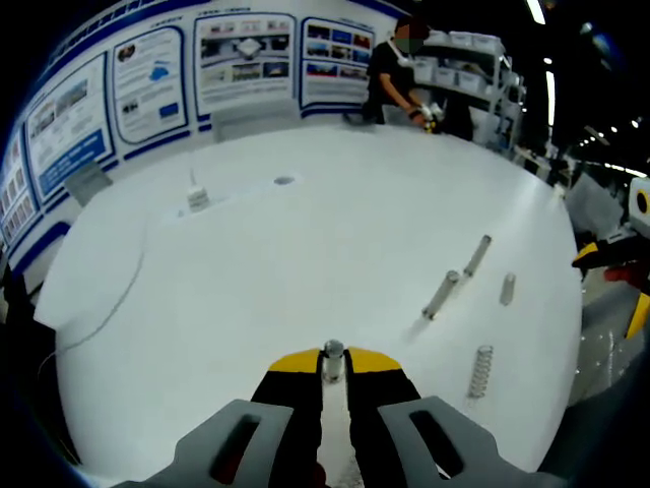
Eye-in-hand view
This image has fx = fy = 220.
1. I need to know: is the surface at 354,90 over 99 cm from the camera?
yes
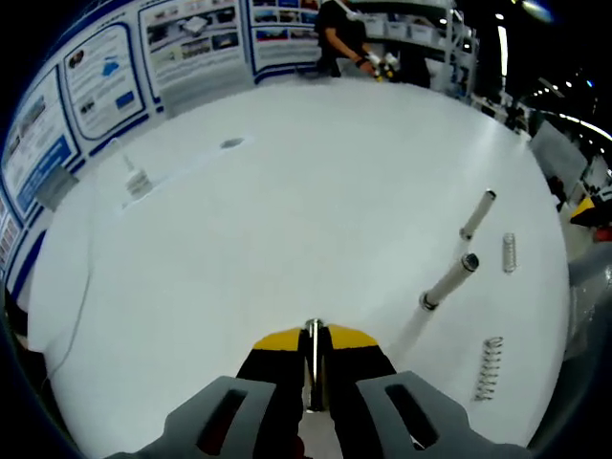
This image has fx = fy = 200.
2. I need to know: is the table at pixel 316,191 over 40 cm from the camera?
no
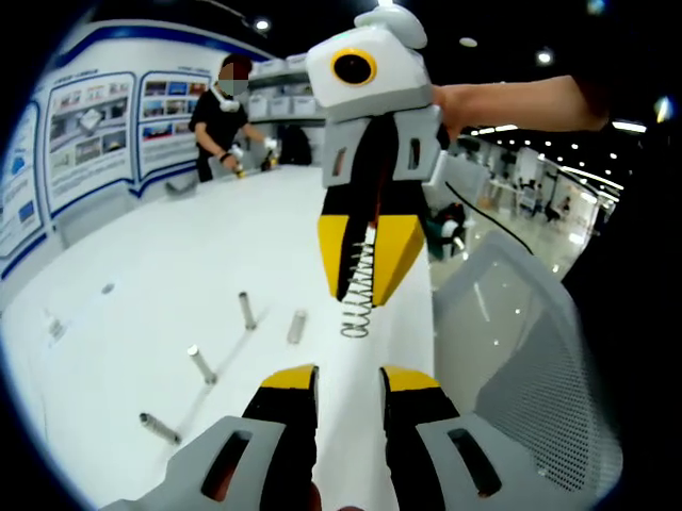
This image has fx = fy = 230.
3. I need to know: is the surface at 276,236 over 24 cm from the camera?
yes
